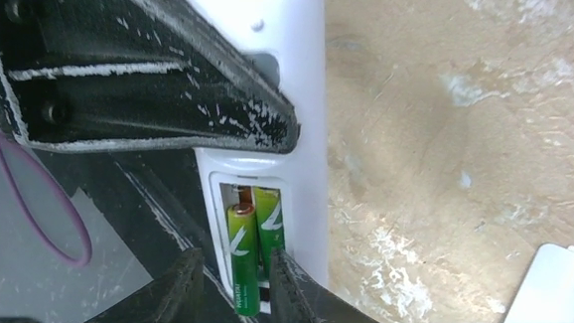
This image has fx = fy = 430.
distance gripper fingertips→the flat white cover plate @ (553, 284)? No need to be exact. The gap is 0.17 m.
